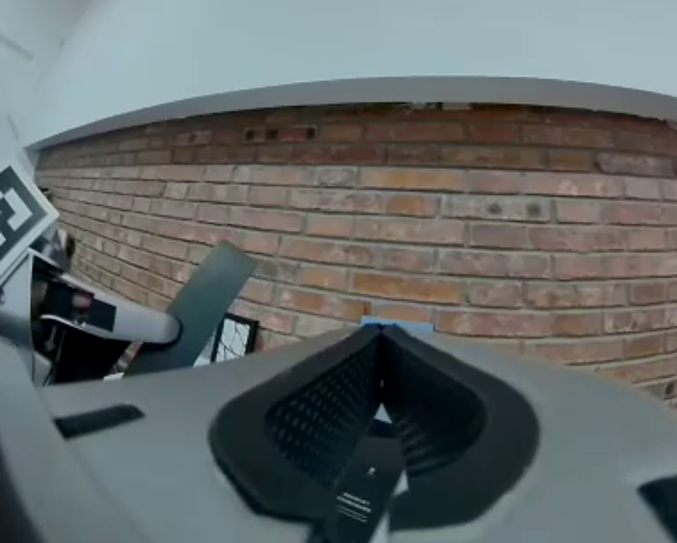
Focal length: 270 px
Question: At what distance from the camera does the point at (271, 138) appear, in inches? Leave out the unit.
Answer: 26.2

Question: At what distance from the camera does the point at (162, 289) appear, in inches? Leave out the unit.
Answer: 31.7

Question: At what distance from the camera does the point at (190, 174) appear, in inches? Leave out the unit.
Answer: 30.3

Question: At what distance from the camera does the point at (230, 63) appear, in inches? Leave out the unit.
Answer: 21.7

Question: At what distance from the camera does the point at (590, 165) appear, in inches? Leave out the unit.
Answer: 15.9

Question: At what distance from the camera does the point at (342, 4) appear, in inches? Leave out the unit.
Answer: 17.4

